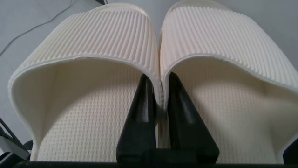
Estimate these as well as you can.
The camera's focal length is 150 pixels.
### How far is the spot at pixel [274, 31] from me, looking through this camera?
212 mm

